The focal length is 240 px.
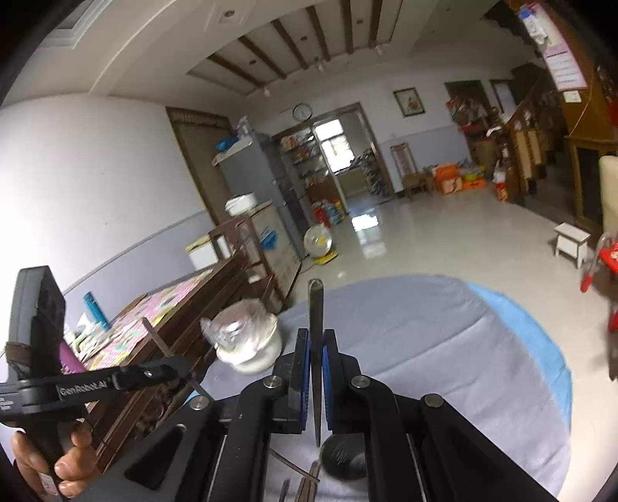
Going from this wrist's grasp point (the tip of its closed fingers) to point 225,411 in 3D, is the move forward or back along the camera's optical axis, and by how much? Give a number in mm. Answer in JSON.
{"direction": "back", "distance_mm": 65}

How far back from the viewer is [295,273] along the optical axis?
2608 mm

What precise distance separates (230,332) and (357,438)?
363 mm

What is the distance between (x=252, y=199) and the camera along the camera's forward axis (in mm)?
2267

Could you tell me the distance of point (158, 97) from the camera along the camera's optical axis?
65.17 inches

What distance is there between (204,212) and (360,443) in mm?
2565

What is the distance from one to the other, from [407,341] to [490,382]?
0.204m

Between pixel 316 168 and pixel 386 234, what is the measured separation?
7.457 ft

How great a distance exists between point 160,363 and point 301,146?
15.301 feet

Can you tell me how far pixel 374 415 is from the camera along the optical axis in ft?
0.194

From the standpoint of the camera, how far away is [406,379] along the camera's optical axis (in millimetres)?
372

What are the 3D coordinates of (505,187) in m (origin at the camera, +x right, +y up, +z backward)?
(2.409, 1.064, -2.084)

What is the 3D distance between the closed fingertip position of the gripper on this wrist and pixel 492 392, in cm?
34.5

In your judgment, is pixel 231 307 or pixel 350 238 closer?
pixel 231 307

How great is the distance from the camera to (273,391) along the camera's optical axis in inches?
2.82

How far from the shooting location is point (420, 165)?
3740 millimetres

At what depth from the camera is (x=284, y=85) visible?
3.138 metres

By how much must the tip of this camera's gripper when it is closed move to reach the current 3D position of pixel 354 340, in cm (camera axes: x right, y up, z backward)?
(9.6, -12.1, -39.7)

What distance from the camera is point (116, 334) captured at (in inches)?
26.42

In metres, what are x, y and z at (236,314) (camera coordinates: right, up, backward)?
(-0.179, -0.100, -0.537)

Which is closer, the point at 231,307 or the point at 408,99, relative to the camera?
the point at 231,307

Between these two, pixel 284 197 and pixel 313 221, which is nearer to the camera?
pixel 284 197

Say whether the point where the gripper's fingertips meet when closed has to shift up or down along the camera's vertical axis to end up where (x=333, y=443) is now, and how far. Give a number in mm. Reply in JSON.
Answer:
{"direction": "down", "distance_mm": 169}

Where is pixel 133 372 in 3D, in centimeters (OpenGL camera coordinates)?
(-12.4, -6.9, -11.8)

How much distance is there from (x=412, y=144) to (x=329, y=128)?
63.23 inches

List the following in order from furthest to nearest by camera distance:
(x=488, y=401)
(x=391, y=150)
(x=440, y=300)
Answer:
(x=391, y=150) → (x=440, y=300) → (x=488, y=401)

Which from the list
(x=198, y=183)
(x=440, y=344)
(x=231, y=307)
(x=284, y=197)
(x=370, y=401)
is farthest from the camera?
(x=284, y=197)
